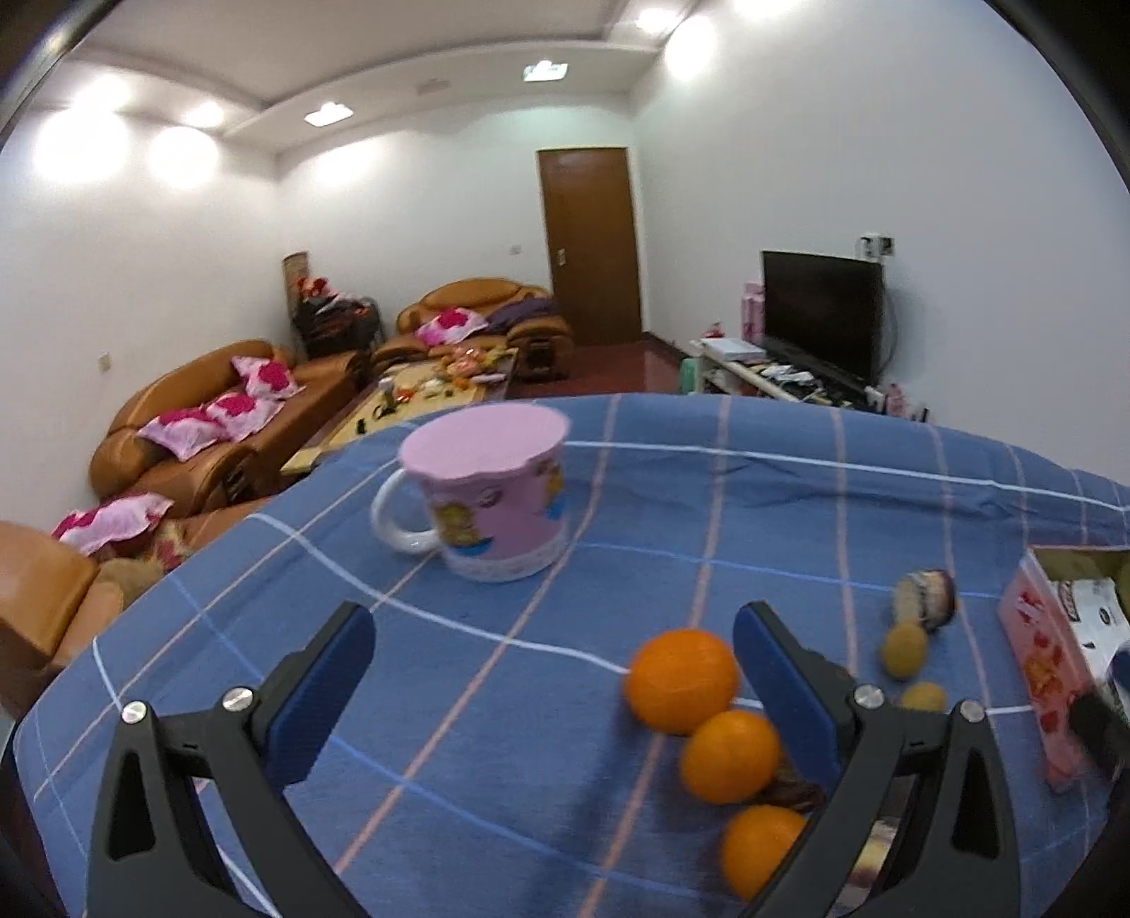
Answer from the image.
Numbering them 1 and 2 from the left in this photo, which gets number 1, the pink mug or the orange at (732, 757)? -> the pink mug
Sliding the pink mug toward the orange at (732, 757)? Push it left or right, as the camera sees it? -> right
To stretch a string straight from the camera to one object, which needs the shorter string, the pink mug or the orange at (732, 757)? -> the orange
